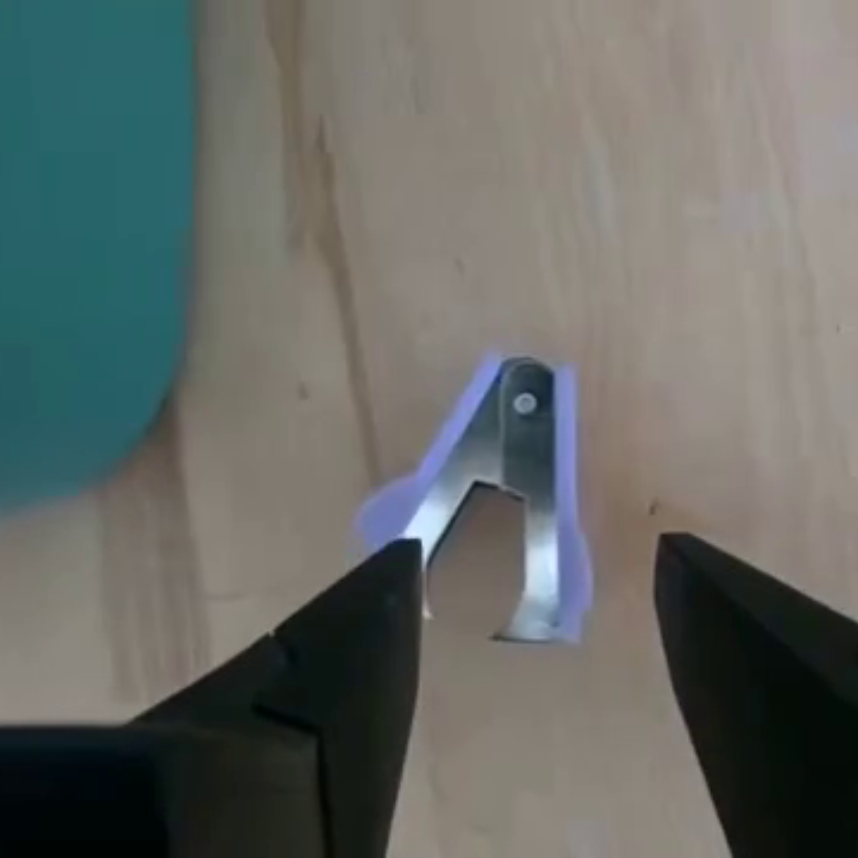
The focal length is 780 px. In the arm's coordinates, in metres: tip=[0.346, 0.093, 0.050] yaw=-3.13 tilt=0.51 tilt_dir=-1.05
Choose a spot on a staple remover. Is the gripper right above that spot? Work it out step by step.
Staple remover: pixel (525, 449)
Spot straight below the gripper: (573, 549)
Offset right in the picture ~ -0.010 m
Offset up in the picture ~ 0.019 m
Picture right, in the arm's axes = (cos(yaw), sin(yaw)) = (cos(-3.13), sin(-3.13)) = (-1.000, -0.012)
Picture up, in the arm's axes = (-sin(yaw), cos(yaw)) = (0.012, -1.000)
Move = offset right * picture right + offset up * picture up = -0.010 * (-1.000, -0.012) + 0.019 * (0.012, -1.000) = (0.010, -0.019) m
Target = tip + move = (0.346, 0.093) + (0.010, -0.019) = (0.356, 0.074) m
Distance to move = sqrt(0.010**2 + (-0.019)**2) = 0.021 m
Lined up (within 0.02 m)? 0.021 >= 0.02, so no
